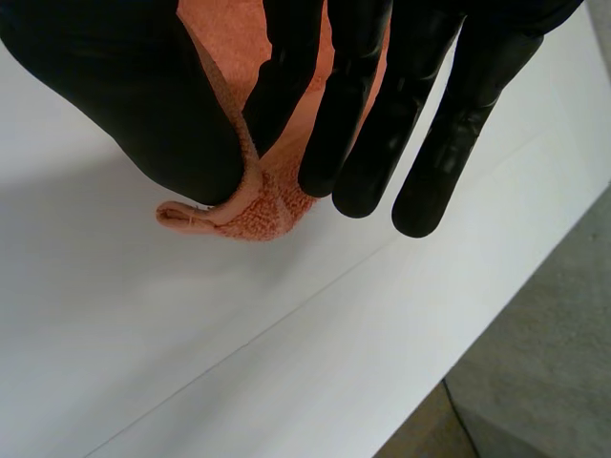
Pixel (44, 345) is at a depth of 179 mm.
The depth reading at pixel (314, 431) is 252 mm.
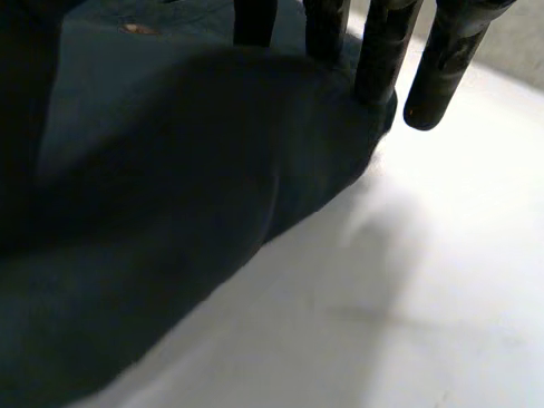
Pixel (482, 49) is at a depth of 564 mm.
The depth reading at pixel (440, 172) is 269 mm.
